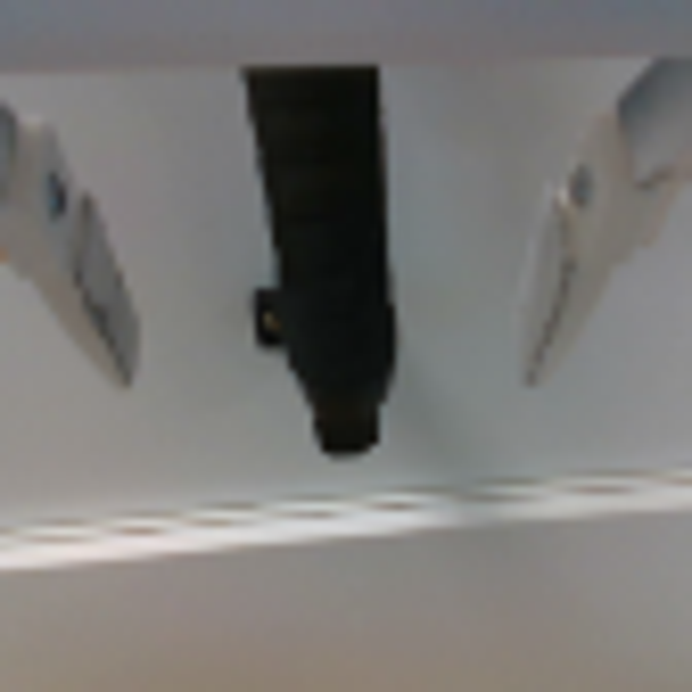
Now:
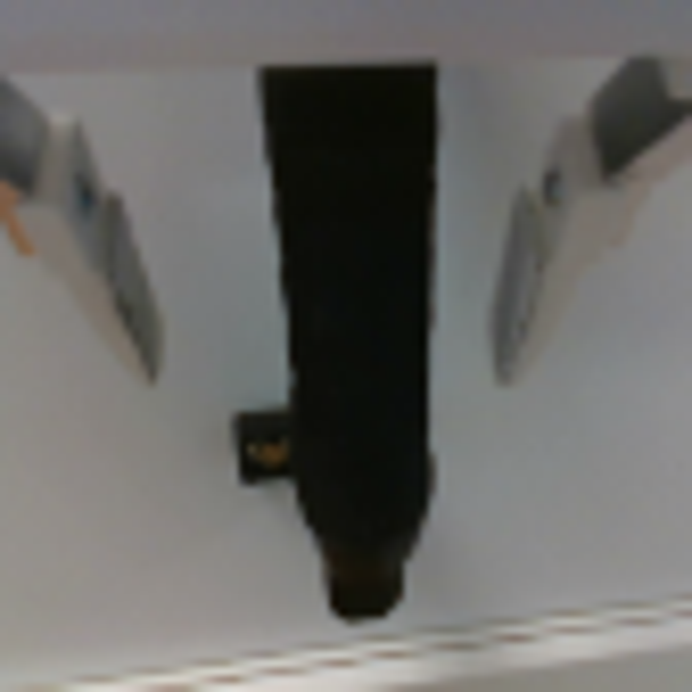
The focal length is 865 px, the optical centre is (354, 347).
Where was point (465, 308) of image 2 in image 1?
[455, 197]
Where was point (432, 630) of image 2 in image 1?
[436, 487]
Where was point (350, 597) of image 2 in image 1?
[332, 435]
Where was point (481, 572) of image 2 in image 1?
[480, 438]
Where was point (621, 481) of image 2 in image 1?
[609, 360]
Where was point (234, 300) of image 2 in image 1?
[249, 188]
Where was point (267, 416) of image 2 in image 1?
[282, 291]
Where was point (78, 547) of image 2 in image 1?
[128, 401]
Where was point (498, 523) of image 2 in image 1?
[494, 394]
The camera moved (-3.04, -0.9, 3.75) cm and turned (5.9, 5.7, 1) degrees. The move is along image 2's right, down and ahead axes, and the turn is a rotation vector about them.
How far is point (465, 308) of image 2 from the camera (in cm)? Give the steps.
Match in image 1: (455, 197)
Lens distortion: small
Corrected for the turn = (455, 197) rotated by (-5.9, -5.7, -1) degrees = (366, 287)
Disparity in x = 366 - 465 = -99 px
Pixels from centre = 366 - 354 = 12 px
Depth = (focal length * move right - pixels from centre * move ahead) / disparity = (865 * (-3.04) - 12 * 3.75) / (-99) = (-2629.6 - 45) / (-99) = -2674.6 / (-99) = 27.0 cm
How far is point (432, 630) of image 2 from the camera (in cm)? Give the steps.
Match in image 1: (436, 487)
Lens distortion: small
Corrected for the turn = (436, 487) rotated by (-5.9, -5.7, -1) degrees = (354, 579)
Disparity in x = 354 - 432 = -78 px
Pixels from centre = 354 - 354 = 0 px
Depth = (focal length * move right - pixels from centre * move ahead) / disparity = (865 * (-3.04) - 0 * 3.75) / (-78) = (-2629.6 - 0) / (-78) = -2629.6 / (-78) = 33.7 cm
